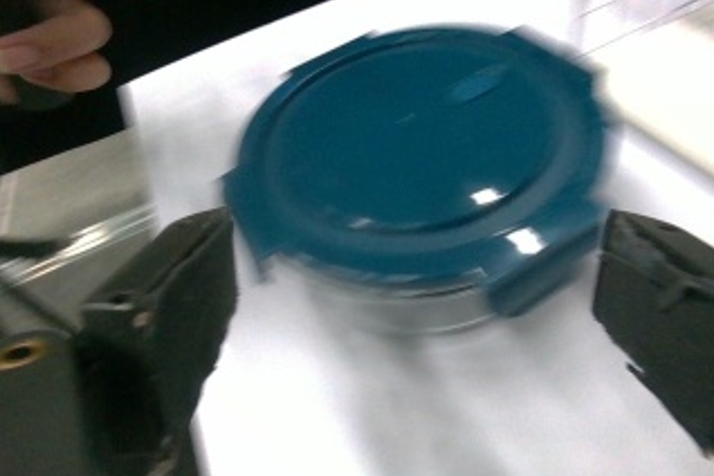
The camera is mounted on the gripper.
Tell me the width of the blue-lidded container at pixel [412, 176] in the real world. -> 13.2 cm
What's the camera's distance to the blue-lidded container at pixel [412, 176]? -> 17.1 cm
